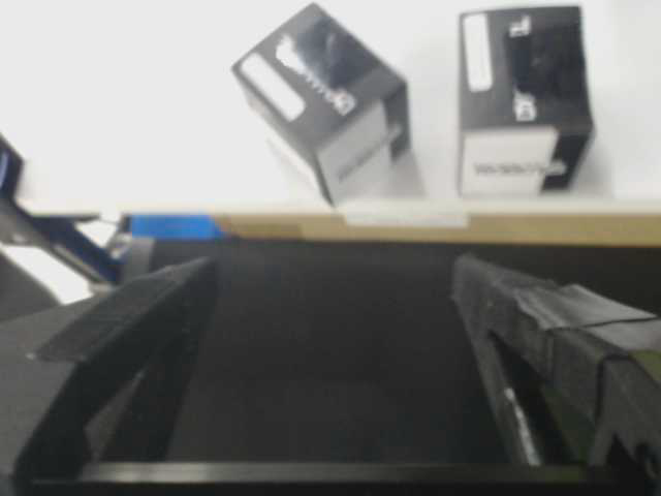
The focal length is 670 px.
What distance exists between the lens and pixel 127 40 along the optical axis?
35.9cm

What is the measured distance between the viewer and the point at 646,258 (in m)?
0.388

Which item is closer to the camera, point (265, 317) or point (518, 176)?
point (518, 176)

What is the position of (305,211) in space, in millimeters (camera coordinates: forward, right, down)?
(323, -10, -22)

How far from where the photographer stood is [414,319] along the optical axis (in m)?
0.393

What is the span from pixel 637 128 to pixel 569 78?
0.222ft

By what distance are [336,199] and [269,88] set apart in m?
0.059

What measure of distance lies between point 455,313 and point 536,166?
13.9 cm

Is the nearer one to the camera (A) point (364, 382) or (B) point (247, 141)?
(B) point (247, 141)

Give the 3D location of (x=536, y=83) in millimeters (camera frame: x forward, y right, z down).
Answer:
(257, 80, -67)

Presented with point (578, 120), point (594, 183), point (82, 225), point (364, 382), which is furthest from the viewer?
point (82, 225)

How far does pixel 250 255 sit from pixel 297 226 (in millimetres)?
40

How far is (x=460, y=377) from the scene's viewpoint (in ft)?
1.241

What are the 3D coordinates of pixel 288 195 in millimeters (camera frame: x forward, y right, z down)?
(317, -18, -29)

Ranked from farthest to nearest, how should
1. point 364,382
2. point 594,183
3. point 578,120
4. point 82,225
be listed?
point 82,225
point 364,382
point 594,183
point 578,120

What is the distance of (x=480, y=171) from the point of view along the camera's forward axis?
278 mm

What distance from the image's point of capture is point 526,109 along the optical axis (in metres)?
0.253

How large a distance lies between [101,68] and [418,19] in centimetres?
16.9

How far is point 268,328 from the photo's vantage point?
1.321 ft

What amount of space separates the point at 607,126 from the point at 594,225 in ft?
0.259

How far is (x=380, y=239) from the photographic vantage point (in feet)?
1.351

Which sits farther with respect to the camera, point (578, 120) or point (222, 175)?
point (222, 175)

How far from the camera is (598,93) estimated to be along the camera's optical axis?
0.310 meters
